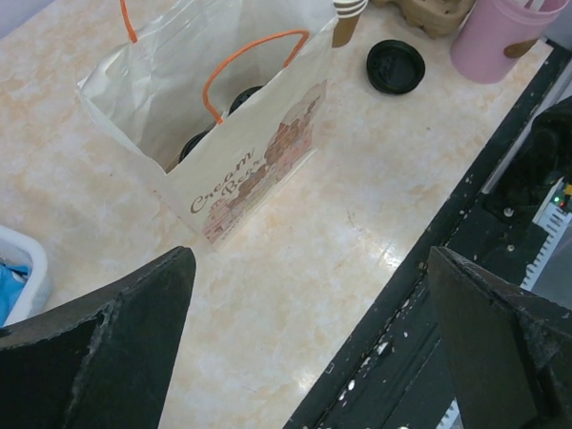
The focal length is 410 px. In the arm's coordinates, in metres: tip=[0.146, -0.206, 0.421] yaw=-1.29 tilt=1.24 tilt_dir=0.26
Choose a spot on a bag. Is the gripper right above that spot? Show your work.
Bag: at (252, 152)
Where the gripper would land: (293, 329)
Gap right in the picture ≈ -0.045 m
Gap up in the picture ≈ 0.151 m
Picture right, in the arm's axes = (cos(yaw), sin(yaw)) = (cos(-1.29), sin(-1.29)) = (0.277, -0.961)
Picture up, in the arm's axes = (-sin(yaw), cos(yaw)) = (0.961, 0.277)
Move = gap right * picture right + gap up * picture up = -0.045 * (0.277, -0.961) + 0.151 * (0.961, 0.277) = (0.133, 0.085) m
New position = tip + move = (0.146, -0.206) + (0.133, 0.085) = (0.279, -0.121) m
Distance to move = sqrt(0.133^2 + 0.085^2) = 0.158 m
Lined up (within 0.02 m)? 0.158 >= 0.02, so no
